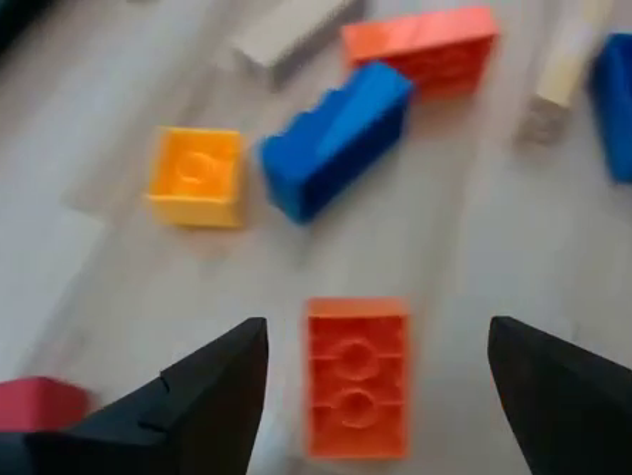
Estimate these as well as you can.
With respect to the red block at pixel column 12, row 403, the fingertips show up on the right side of the frame.
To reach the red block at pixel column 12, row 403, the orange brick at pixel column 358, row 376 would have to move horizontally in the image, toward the left.
